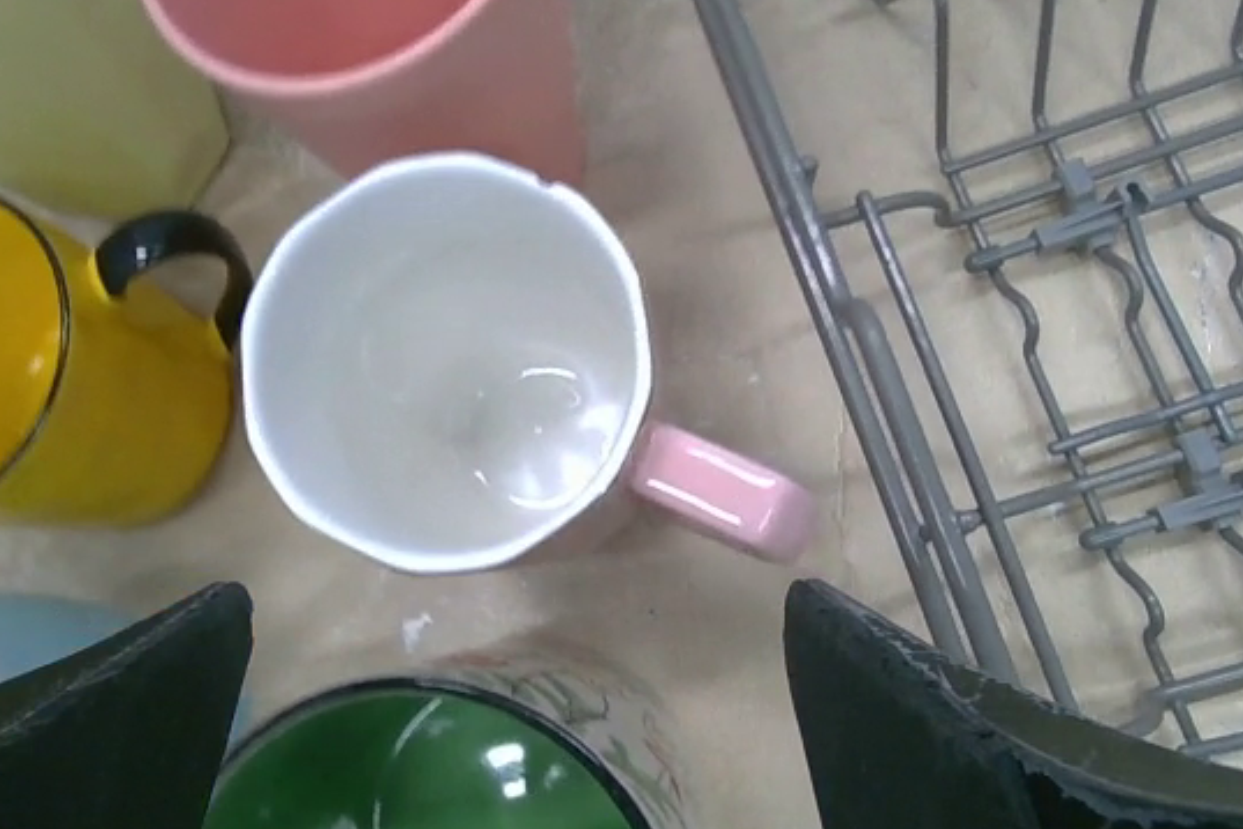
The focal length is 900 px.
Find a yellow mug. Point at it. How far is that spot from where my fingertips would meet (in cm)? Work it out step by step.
Where the fingertips would meet: pixel (514, 601), depth ≈ 14.8 cm
Yellow mug: pixel (5, 373), depth ≈ 30.2 cm
Forward = object depth - fingertip depth = 30.2 - 14.8 = 15.4 cm
Right of the fingertips ≈ -18.1 cm
Down from the fingertips ≈ -5.1 cm
Straight-line distance = √(forward² + right² + down²) = √(15.4² + (-18.1)² + (-5.1)²) = 24.3 cm
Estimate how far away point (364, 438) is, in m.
0.22
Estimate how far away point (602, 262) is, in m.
0.18
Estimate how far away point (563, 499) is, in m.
0.28
